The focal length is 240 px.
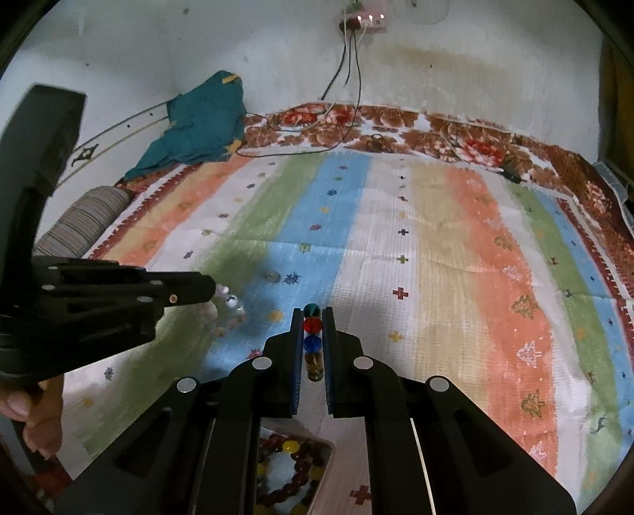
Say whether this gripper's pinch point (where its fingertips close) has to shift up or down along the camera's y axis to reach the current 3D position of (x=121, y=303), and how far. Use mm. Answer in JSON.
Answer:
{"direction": "up", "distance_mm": 19}

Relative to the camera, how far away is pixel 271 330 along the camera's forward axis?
0.27 m

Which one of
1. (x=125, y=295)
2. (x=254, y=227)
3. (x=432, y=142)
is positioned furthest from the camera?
(x=432, y=142)

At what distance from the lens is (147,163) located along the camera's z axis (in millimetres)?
686

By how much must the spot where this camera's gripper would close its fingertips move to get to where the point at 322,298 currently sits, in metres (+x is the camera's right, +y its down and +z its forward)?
(0.006, 0.012, 0.166)

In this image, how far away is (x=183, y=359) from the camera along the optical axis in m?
0.23

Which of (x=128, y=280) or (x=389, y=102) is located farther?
(x=389, y=102)

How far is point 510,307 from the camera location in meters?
0.25

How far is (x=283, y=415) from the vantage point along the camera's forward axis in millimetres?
67

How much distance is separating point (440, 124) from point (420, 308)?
0.73 m

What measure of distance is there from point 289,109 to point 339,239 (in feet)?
2.59

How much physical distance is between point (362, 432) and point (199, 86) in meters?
1.33

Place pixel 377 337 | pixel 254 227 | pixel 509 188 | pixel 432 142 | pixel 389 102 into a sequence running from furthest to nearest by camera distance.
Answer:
pixel 389 102 → pixel 432 142 → pixel 509 188 → pixel 254 227 → pixel 377 337

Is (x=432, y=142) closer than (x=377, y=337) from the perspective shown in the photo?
No

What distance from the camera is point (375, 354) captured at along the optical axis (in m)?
0.24

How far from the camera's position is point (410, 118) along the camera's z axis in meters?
0.72

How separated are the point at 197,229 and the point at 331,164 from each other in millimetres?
354

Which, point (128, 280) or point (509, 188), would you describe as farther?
point (509, 188)

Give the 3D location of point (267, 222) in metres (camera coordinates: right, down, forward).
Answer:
(-0.086, -0.063, 0.422)

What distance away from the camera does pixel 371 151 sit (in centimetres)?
64.6

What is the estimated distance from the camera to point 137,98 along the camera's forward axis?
70.8 cm

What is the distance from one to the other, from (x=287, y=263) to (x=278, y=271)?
18 millimetres

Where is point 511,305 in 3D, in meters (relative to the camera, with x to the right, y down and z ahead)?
(0.264, 0.063, 0.249)

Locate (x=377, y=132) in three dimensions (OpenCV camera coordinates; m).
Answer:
(0.203, -0.421, 0.716)

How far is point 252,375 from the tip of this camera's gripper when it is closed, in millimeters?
62

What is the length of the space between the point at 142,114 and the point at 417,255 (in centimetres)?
124.2

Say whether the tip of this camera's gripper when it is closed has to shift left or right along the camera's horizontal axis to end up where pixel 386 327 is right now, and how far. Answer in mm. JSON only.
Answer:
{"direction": "right", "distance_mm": 76}
